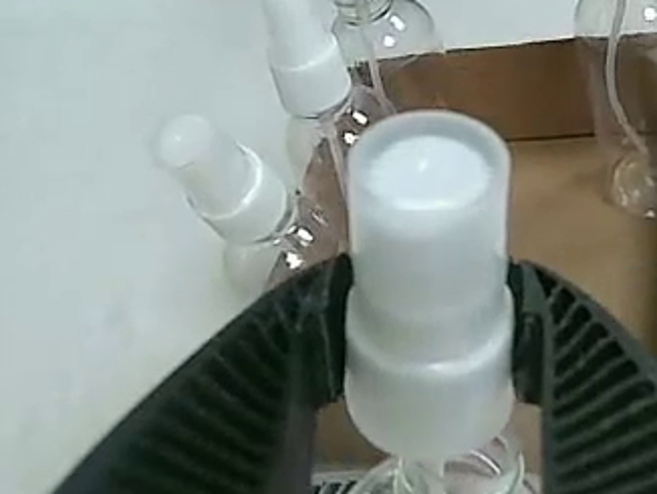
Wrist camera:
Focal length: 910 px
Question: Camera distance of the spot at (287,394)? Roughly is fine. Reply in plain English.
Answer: Its depth is about 11cm.

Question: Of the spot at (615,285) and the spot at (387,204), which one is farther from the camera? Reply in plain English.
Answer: I'd go with the spot at (615,285).

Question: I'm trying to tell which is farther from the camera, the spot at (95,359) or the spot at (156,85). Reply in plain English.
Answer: The spot at (156,85) is further away.

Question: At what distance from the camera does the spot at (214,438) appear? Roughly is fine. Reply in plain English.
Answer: It's roughly 10cm from the lens.

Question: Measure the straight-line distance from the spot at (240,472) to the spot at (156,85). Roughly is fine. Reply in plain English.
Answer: It comes to 43cm.

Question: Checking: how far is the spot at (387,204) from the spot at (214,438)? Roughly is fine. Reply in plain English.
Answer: Around 4cm.

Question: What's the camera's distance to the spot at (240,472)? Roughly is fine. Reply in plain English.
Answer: I'd say 10cm.

